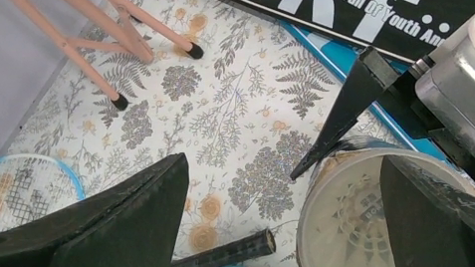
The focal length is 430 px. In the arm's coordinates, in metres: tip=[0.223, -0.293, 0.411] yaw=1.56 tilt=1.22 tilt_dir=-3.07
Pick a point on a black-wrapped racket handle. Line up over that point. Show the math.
Black-wrapped racket handle: at (257, 246)
Where the gripper would land: (359, 232)
Offset right in the image ≈ -0.117 m
Offset up in the image ≈ -0.016 m
Image right, in the arm's axes = (cos(yaw), sin(yaw)) = (cos(1.56), sin(1.56)) = (0.011, 1.000)
Image up, in the arm's axes = (-sin(yaw), cos(yaw)) = (-1.000, 0.011)
Move = offset right · image right + offset up · image up = -0.117 · (0.011, 1.000) + (-0.016) · (-1.000, 0.011) = (0.015, -0.117) m
Goal = tip + move = (0.223, -0.293) + (0.015, -0.117) = (0.238, -0.410) m
Length of the move = √(0.015² + (-0.117)²) = 0.118 m
Lined up to begin with (within 0.02 m)? 0.118 ≥ 0.02, so no
